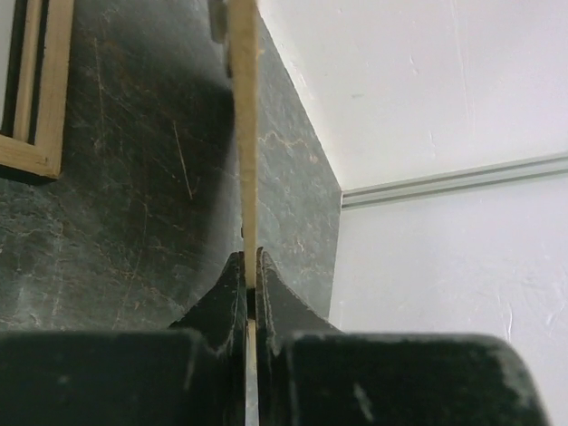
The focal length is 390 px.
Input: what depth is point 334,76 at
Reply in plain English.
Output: The depth is 25 inches.
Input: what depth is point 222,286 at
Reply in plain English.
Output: The depth is 4 inches.
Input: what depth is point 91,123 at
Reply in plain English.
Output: The depth is 10 inches.
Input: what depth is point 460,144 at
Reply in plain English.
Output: The depth is 27 inches.
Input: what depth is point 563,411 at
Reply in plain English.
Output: The depth is 18 inches.
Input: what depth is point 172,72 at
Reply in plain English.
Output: The depth is 14 inches.
